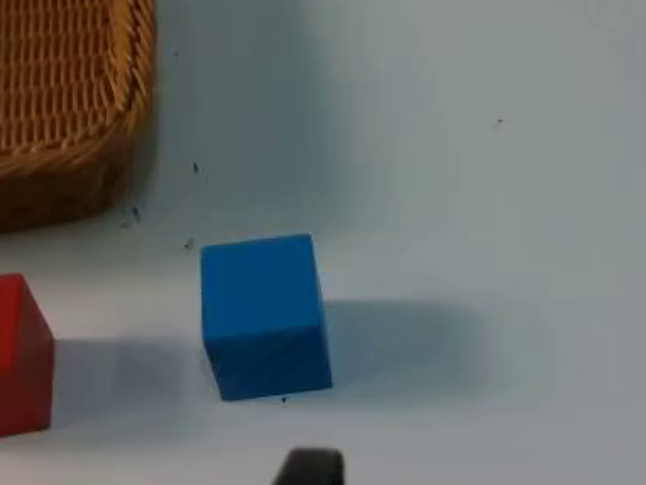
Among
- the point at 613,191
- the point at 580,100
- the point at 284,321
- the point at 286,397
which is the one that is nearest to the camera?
the point at 284,321

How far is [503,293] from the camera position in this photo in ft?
1.60

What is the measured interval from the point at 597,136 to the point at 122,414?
285 millimetres

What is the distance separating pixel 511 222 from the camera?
51.5cm

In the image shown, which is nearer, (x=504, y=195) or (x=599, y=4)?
(x=504, y=195)

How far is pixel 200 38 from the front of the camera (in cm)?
63.3

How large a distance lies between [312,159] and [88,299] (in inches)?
5.46

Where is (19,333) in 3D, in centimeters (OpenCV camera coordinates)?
(-12.5, 3.8, 43.5)

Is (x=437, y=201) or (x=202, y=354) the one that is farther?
(x=437, y=201)

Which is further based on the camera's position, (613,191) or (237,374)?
(613,191)

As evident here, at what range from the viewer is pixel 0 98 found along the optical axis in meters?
0.60

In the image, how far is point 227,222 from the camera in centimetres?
53.2

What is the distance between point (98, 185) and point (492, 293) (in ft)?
0.66

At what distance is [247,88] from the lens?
599mm

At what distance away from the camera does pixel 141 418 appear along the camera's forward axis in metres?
0.46

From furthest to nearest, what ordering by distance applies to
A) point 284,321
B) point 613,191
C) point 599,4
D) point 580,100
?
point 599,4
point 580,100
point 613,191
point 284,321

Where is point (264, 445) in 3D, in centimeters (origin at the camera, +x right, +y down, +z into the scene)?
(-2.5, 8.8, 44.6)

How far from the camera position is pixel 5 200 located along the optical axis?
50.7cm

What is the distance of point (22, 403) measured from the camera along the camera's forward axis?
1.452 feet

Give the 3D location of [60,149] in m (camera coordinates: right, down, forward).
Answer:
(-0.119, -0.042, 0.476)

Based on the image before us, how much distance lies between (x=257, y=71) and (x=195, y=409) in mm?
229

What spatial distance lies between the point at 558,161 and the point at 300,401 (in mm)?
194

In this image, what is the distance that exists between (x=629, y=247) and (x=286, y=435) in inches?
7.52
